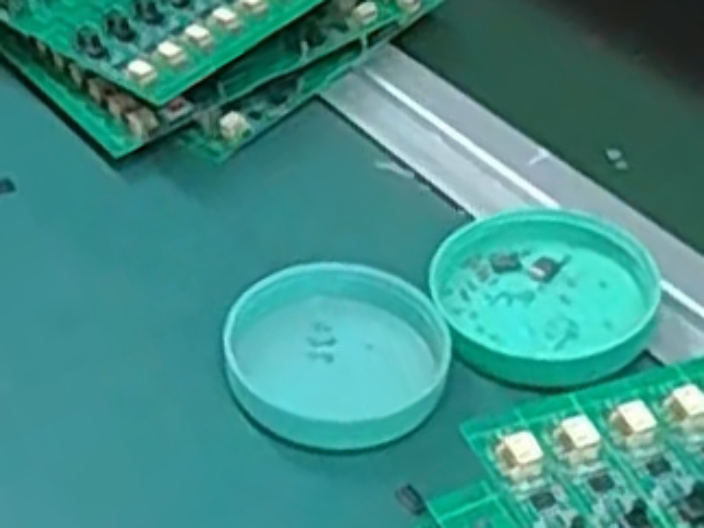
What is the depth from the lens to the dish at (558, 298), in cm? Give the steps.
Edges: (428, 294), (661, 294)
Real size across the view: about 7.1 cm
Size in pixels = 661 - 428 = 233 px
Focal length: about 1350 px
Distance = focal length * real size / size in pixels = 1350 * 7.1 / 233 = 41.1 cm
